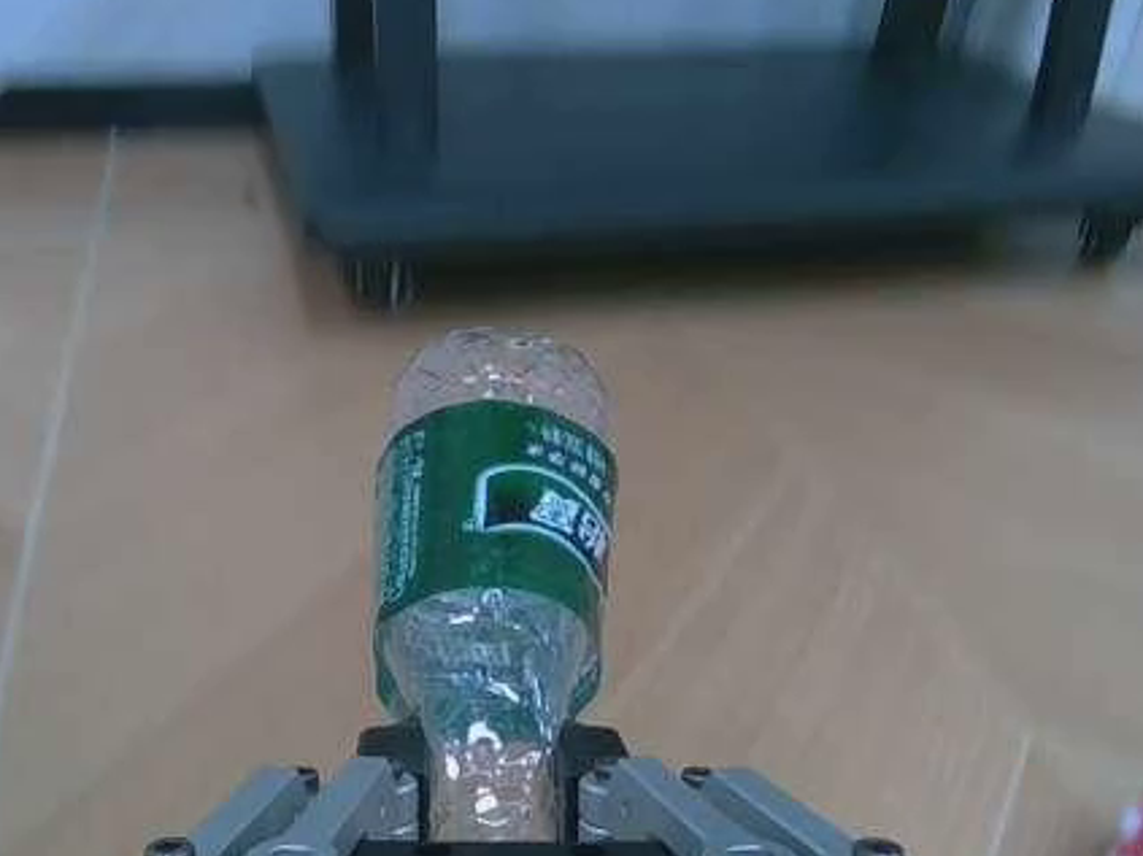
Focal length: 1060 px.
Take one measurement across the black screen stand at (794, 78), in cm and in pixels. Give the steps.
Physical size ≈ 63.8 cm
Edges: (258, 78), (1093, 78)
Apparent size = 1093 - 258 = 835 px
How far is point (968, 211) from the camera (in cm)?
69.5
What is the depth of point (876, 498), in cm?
51.0
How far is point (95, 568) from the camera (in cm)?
44.2
